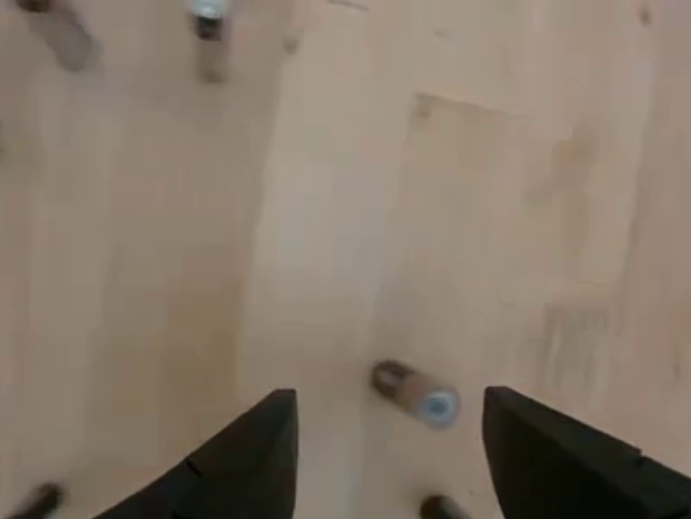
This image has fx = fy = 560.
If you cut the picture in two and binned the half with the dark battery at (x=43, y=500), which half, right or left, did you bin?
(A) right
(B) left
(B)

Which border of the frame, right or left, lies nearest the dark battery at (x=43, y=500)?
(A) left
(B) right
(A)

